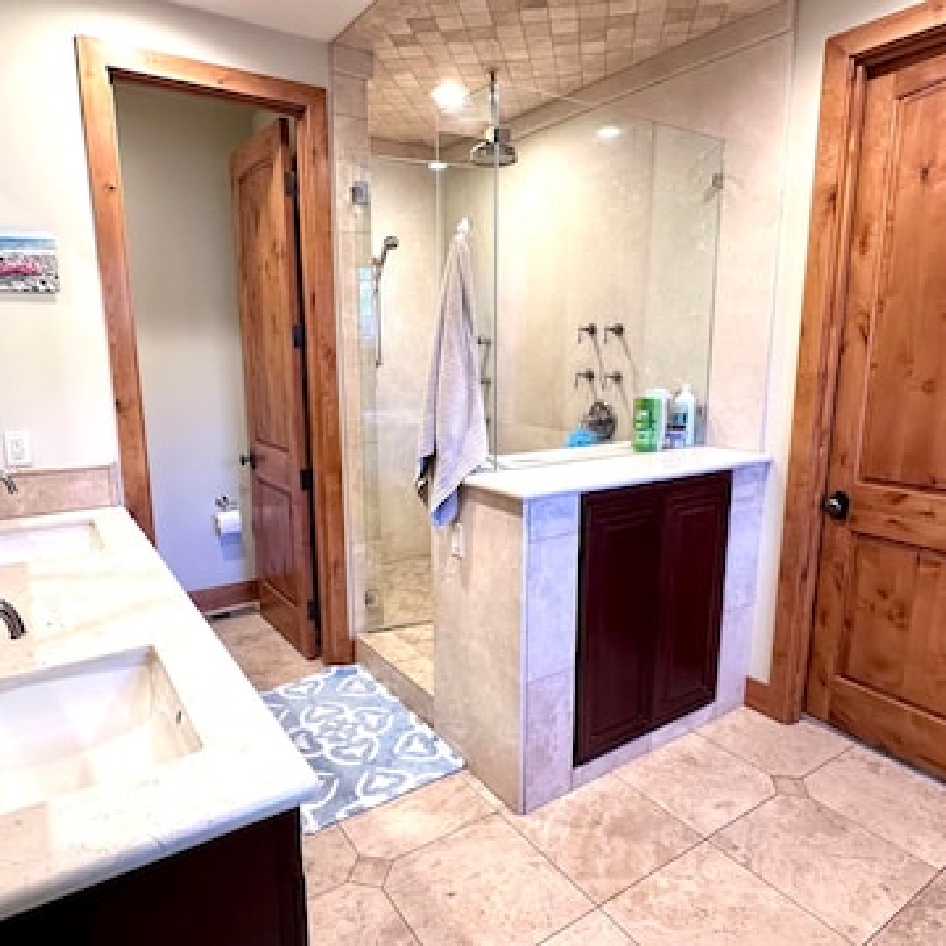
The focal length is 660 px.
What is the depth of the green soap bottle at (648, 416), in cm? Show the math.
Edges: (652, 389), (650, 451)
Real span ≈ 24.8 cm
Span in pixels = √((652 − 650)² + (451 − 389)²) = 62 px
Depth = focal length × real span / span in pixels = 660 × 24.8 / 62 = 264.0 cm
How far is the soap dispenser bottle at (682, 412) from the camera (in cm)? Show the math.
Edges: (686, 384), (680, 448)
Real span ≈ 25.7 cm
Span in pixels = √((686 − 680)² + (448 − 384)²) = 64 px
Depth = focal length × real span / span in pixels = 660 × 25.7 / 64 = 265.0 cm
